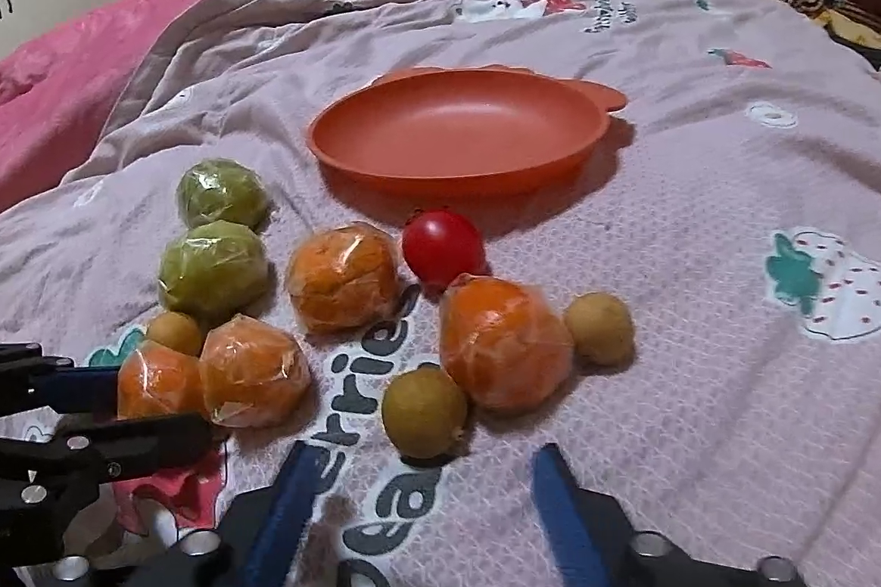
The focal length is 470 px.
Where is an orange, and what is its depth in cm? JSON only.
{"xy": [507, 349], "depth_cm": 12.1}
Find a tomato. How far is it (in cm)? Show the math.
Position in the image: (440, 243)
Edges: (406, 261), (478, 232)
Apparent span = sqrt((478 - 406)**2 + (261 - 232)**2) = 78 px
Physical span ~ 2.8 cm
Distance = focal length * physical span / apparent span = 470 * 2.8 / 78 = 16.9 cm
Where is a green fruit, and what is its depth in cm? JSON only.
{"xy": [217, 189], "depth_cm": 20.6}
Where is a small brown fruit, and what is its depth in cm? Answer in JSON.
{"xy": [600, 326], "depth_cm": 13.4}
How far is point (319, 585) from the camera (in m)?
0.108
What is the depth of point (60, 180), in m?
0.350
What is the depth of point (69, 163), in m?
0.351
